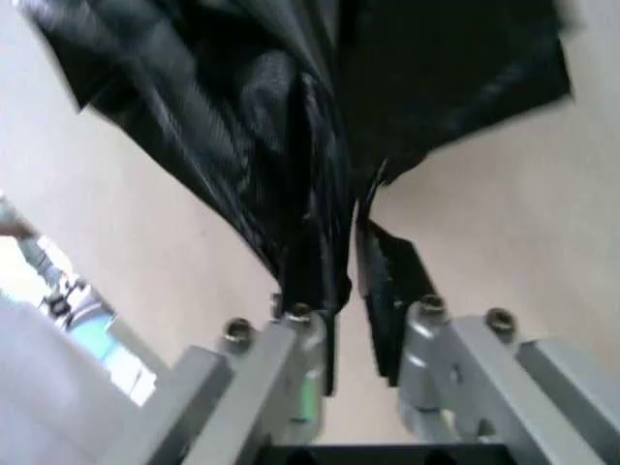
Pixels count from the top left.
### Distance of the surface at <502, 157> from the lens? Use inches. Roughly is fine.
around 11 inches

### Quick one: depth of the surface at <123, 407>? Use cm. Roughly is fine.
around 101 centimetres

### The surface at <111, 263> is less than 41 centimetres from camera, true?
no

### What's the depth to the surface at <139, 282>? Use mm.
around 537 millimetres

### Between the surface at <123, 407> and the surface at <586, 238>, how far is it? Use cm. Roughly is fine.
around 119 centimetres

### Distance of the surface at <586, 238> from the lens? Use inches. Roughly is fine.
around 12 inches

